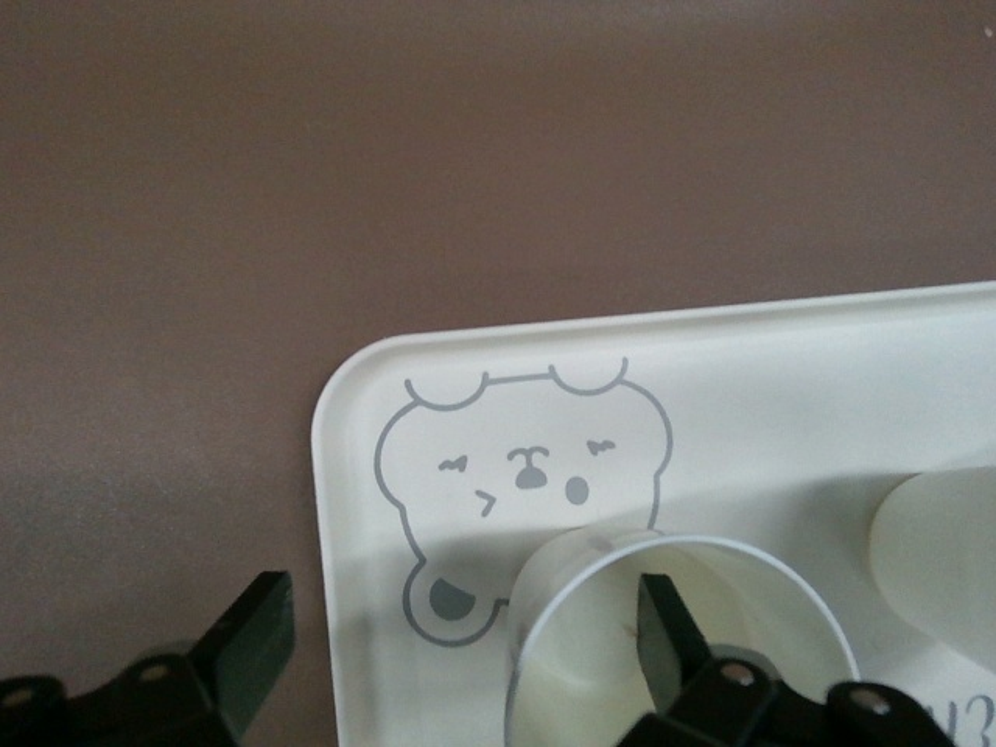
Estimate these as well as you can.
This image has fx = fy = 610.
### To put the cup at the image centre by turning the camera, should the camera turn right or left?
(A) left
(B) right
B

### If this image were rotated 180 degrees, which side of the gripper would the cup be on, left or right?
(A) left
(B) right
A

